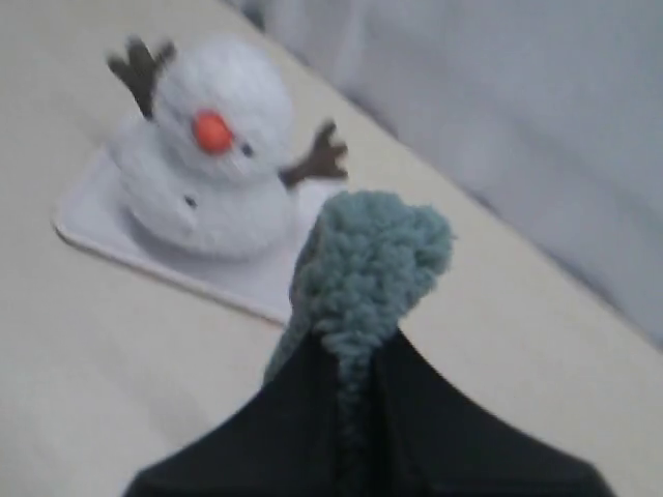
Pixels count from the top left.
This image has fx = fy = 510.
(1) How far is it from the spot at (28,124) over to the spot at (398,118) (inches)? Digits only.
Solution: 17.0
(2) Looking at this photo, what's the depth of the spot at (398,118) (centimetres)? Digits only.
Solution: 68.6
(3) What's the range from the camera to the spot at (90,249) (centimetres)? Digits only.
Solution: 47.3
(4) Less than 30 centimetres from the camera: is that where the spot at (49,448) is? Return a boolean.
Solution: false
